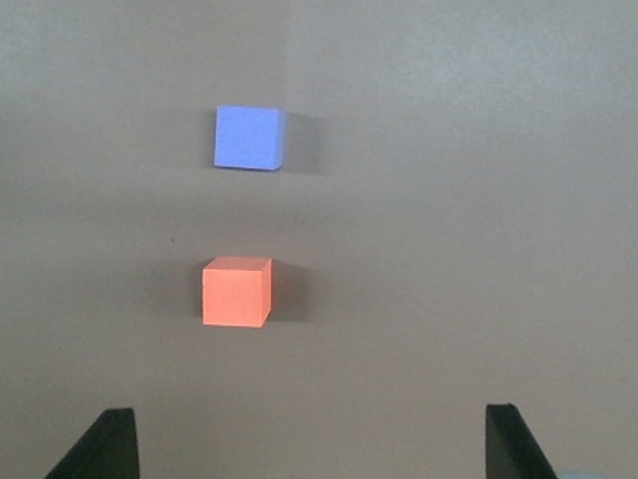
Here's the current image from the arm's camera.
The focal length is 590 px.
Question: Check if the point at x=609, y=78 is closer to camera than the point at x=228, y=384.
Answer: yes

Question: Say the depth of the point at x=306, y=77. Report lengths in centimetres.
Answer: 62.9 cm

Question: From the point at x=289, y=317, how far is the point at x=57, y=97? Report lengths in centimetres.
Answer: 35.7 cm

